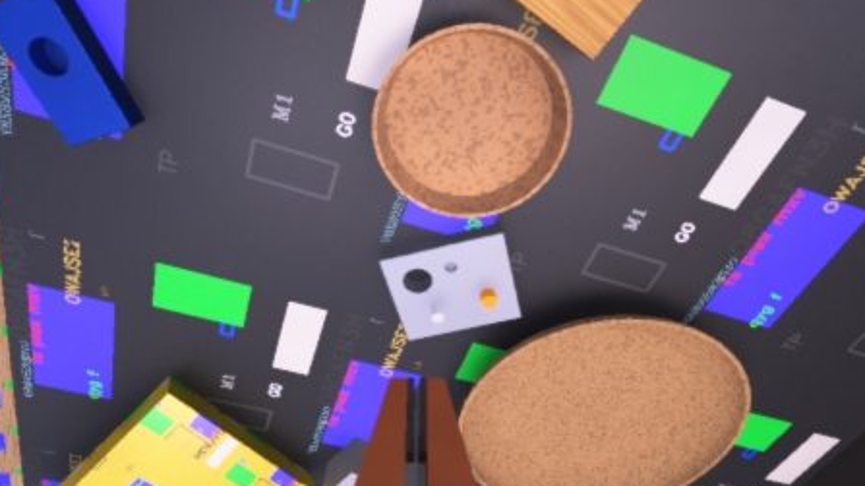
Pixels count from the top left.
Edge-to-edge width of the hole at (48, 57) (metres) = 0.019
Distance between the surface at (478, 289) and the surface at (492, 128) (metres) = 0.105
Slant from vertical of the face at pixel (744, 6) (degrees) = 90
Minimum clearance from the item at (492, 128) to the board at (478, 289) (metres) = 0.020
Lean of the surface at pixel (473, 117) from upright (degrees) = 90
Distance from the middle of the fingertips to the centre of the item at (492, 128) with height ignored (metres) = 0.038
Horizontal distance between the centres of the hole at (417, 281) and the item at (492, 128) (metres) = 0.106
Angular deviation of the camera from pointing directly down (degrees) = 31
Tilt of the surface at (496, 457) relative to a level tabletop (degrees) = 34
